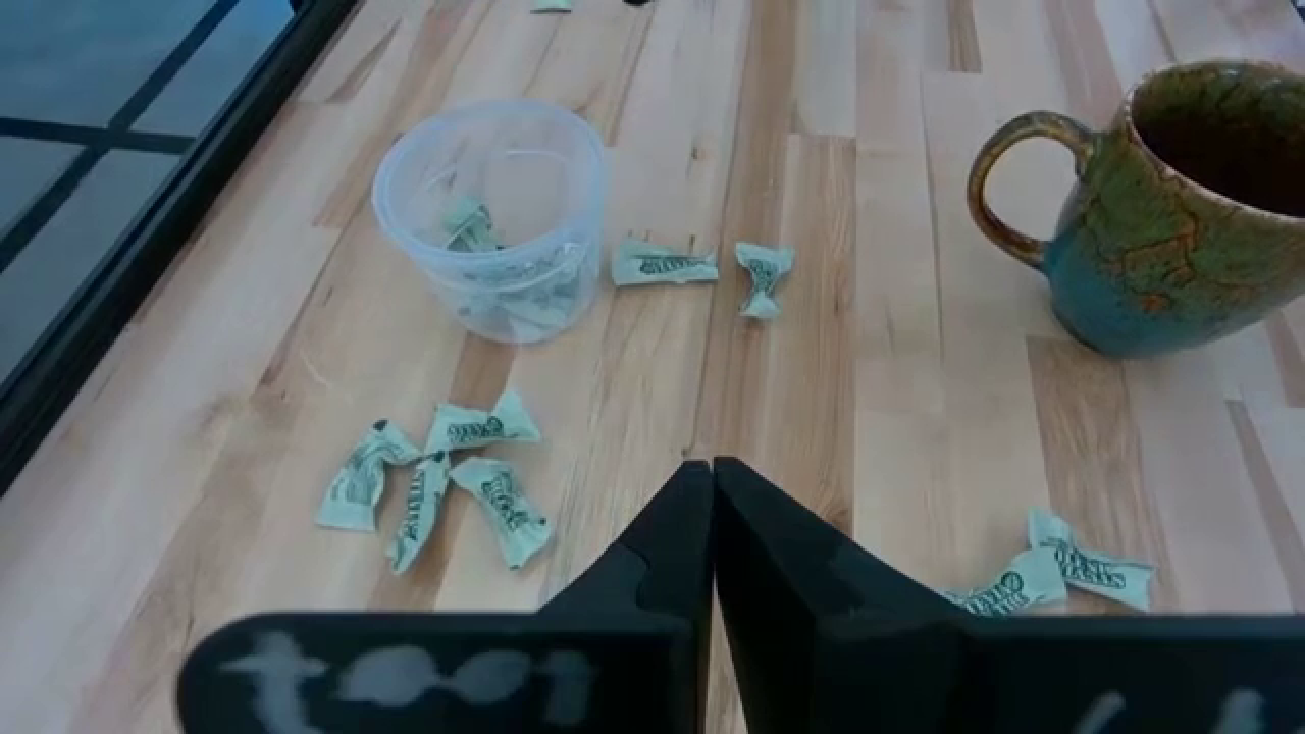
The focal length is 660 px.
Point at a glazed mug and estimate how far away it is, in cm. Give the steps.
Position in the image: (1171, 261)
Edge pixels: (1123, 103), (1203, 341)
Size in the image = √((1203 - 1123)² + (341 - 103)²) = 251 px
True size ≈ 10.9 cm
Depth = focal length · true size / size in the image = 660 · 10.9 / 251 = 28.7 cm
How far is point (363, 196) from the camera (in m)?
0.41
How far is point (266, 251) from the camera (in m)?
0.39
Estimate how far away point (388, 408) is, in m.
0.33
